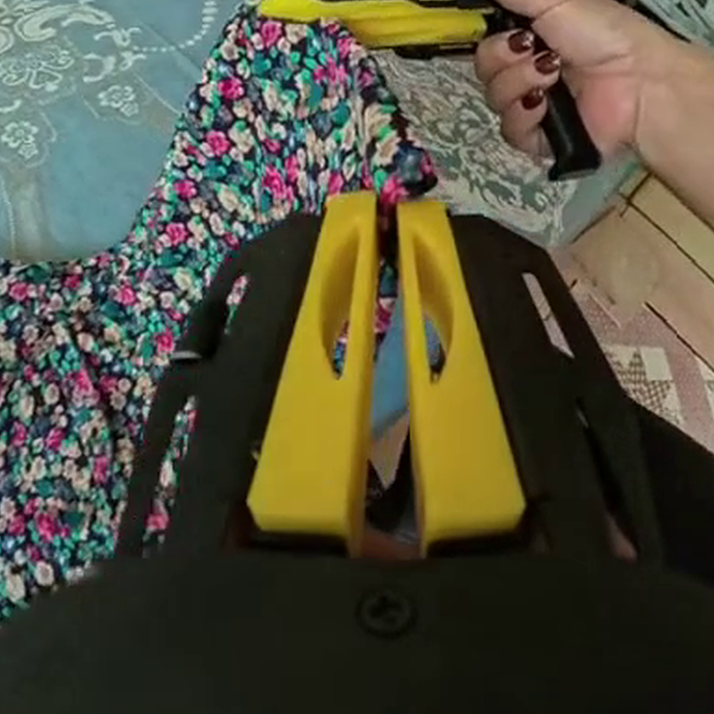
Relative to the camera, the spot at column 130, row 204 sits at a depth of 58.3 cm.
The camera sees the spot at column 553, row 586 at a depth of 5.7 cm.
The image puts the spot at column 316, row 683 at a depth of 5.2 cm.
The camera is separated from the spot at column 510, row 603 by 5.6 cm.
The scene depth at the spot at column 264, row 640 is 5.5 cm.
